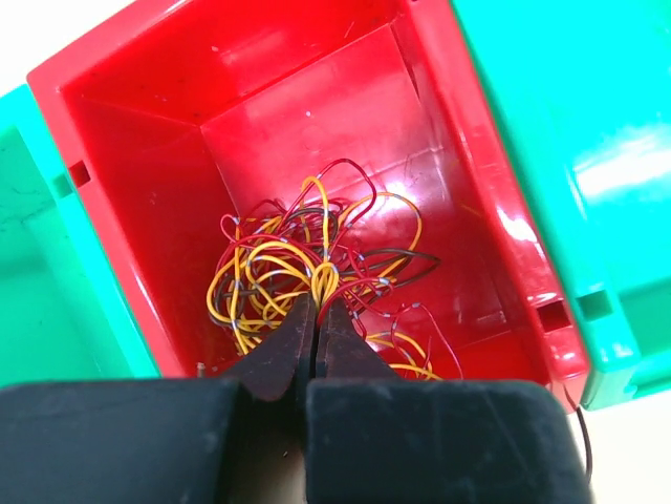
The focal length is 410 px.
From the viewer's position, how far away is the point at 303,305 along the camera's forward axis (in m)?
0.130

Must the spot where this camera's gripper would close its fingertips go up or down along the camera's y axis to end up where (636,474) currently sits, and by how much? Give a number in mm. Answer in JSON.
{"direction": "down", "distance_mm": 80}

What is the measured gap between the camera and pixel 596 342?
10.1cm

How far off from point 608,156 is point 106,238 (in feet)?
0.611

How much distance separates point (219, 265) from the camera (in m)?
0.160

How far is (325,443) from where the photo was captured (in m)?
0.032

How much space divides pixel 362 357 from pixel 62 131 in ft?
0.377

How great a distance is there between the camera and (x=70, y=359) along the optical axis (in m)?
0.220

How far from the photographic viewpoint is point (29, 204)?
0.679 ft

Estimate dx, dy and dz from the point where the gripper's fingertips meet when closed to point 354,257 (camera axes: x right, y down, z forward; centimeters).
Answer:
(1.3, -1.6, 3.5)

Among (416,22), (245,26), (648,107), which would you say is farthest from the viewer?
(648,107)

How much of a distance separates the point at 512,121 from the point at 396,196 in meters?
0.085

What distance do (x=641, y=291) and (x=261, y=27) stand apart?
17.7 centimetres

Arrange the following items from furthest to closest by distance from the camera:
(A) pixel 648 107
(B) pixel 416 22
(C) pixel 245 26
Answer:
1. (A) pixel 648 107
2. (C) pixel 245 26
3. (B) pixel 416 22

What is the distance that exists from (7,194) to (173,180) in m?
0.090

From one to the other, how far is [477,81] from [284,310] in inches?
3.91

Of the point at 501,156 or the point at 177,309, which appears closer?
the point at 501,156

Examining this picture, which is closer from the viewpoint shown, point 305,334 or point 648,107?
point 305,334

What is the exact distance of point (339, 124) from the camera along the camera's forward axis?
0.597 ft

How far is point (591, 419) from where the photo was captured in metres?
0.181

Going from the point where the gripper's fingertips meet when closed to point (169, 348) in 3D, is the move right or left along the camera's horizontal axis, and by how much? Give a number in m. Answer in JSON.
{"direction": "left", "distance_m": 0.048}

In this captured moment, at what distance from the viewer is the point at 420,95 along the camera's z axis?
0.155 m

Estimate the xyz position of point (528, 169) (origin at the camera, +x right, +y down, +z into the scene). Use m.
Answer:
(0.046, -0.021, 0.098)

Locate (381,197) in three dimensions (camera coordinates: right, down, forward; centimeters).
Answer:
(1.9, -2.7, 18.3)

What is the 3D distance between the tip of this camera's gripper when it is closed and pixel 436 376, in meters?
0.055

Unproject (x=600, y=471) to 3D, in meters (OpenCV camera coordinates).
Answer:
(0.119, 0.097, 0.184)

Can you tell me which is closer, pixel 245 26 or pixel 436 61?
pixel 436 61
